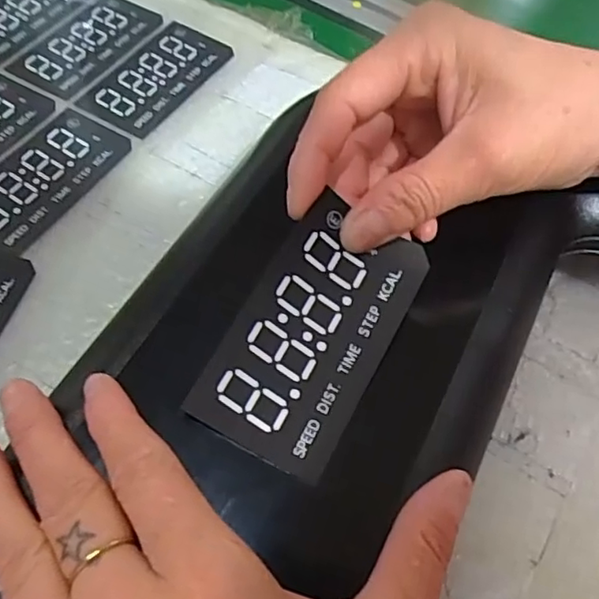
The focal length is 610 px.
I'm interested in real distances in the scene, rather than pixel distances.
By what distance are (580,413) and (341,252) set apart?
127 mm

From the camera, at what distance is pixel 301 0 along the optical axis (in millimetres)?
423

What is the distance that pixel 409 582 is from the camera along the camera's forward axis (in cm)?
16.1

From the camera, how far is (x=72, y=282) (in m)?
0.280

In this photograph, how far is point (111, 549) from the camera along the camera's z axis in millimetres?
154

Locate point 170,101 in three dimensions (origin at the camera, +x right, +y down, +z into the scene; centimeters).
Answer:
(-7.2, -11.1, 34.7)

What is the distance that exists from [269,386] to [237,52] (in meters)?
0.249

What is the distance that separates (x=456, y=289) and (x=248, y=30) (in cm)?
21.7

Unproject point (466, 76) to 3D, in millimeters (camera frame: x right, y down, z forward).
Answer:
(55, -73, 205)

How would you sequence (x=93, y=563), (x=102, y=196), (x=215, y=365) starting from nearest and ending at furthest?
(x=93, y=563)
(x=215, y=365)
(x=102, y=196)

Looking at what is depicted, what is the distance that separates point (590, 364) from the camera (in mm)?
270

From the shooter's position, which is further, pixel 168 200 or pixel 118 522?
pixel 168 200

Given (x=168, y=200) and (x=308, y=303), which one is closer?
(x=308, y=303)

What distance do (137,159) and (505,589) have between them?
260 mm

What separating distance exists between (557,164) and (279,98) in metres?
0.185

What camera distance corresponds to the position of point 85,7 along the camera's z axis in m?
0.385

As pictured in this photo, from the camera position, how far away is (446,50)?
20.5 cm

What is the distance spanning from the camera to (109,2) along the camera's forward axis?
389 mm

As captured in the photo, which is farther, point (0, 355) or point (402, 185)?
point (0, 355)

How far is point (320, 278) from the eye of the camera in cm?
21.6

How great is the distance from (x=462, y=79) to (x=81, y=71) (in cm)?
24.1

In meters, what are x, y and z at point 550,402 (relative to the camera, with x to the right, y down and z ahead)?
(0.106, 0.044, 0.260)

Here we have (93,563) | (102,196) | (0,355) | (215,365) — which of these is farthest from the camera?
(102,196)
